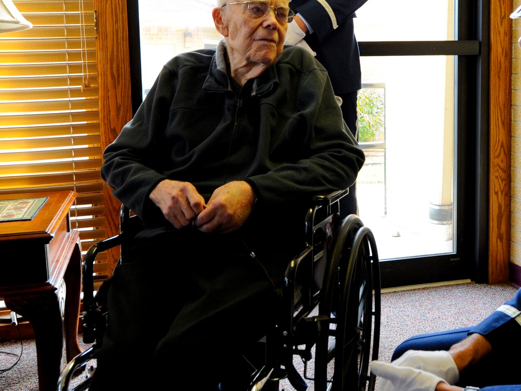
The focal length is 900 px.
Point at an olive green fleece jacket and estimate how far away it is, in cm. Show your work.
Location: (237, 137)
Opposite edges: (106, 147), (351, 135)
Size in the image = sqrt((351 - 106)^2 + (147 - 135)^2) = 245 px
Physical size ≈ 51.2 cm
Distance from the camera = focal length * physical size / size in the image = 900 * 51.2 / 245 = 188.1 cm
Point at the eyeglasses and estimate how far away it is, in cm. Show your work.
Location: (264, 9)
Opposite edges: (221, 4), (294, 16)
Size in the image = sqrt((294 - 221)^2 + (16 - 4)^2) = 74 px
Physical size ≈ 16.2 cm
Distance from the camera = focal length * physical size / size in the image = 900 * 16.2 / 74 = 197.0 cm
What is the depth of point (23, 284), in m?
2.019
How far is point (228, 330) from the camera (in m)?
1.535
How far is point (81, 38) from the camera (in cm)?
263.0
